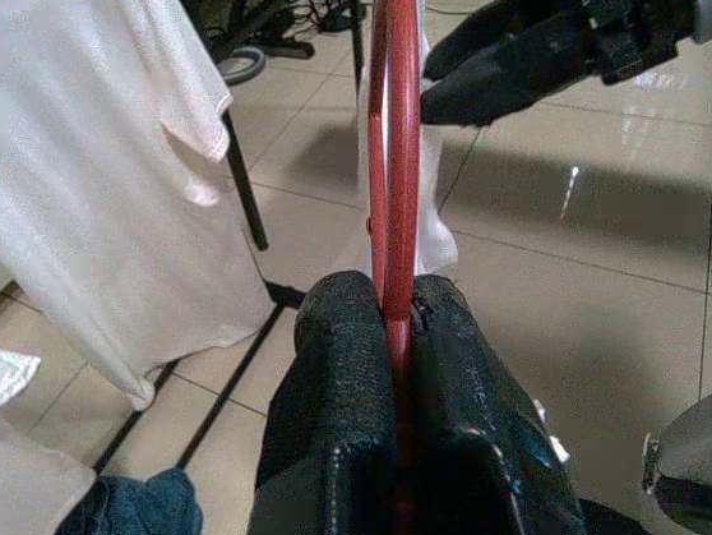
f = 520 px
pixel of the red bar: (400, 139)
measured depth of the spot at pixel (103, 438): 98.3 cm
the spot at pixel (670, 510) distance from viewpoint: 51.1 cm
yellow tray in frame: NO
